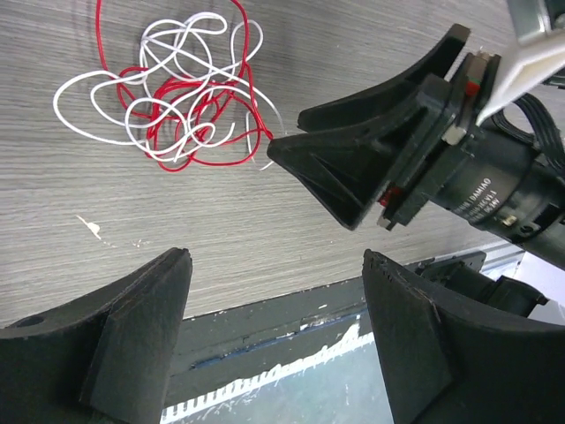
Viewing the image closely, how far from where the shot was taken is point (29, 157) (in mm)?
205

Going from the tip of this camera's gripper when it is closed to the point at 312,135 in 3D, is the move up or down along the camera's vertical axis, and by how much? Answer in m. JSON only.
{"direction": "up", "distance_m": 0.065}

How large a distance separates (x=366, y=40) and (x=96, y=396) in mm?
324

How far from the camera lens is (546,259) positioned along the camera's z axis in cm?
18.8

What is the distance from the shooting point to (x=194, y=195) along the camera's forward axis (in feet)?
0.899

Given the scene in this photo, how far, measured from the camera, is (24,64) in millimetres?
187

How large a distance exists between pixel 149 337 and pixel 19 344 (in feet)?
0.175

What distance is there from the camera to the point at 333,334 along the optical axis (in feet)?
1.489

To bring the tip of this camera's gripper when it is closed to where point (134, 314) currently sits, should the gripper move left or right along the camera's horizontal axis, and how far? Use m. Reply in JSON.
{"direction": "left", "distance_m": 0.036}

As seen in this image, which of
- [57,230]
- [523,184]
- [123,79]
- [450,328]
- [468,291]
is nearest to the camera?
[450,328]

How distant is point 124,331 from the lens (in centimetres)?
8.6

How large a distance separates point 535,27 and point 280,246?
0.258 meters

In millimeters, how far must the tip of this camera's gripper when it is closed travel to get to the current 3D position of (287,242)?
200

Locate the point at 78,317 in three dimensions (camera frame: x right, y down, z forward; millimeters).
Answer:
(-45, 23, 75)

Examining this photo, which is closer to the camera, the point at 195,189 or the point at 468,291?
the point at 195,189

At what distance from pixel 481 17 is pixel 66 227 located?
455 mm

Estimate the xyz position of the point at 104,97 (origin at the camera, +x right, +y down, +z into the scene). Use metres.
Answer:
(-0.112, -0.073, 0.214)

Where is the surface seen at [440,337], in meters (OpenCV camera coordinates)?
(0.035, 0.028, 0.078)

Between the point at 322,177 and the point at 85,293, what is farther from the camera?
the point at 85,293

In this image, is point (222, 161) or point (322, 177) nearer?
point (322, 177)

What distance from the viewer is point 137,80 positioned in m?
0.220

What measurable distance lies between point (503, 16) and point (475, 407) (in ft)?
1.574

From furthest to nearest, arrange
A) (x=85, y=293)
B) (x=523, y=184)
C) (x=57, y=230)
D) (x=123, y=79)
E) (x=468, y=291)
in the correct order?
(x=468, y=291) > (x=85, y=293) > (x=57, y=230) > (x=123, y=79) > (x=523, y=184)

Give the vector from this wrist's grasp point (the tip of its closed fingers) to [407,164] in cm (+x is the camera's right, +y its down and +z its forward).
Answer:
(6.4, -4.2, 1.9)

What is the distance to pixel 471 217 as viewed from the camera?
7.54 inches

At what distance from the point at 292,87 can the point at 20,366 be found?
26.8 centimetres

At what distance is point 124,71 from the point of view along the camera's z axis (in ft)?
0.669
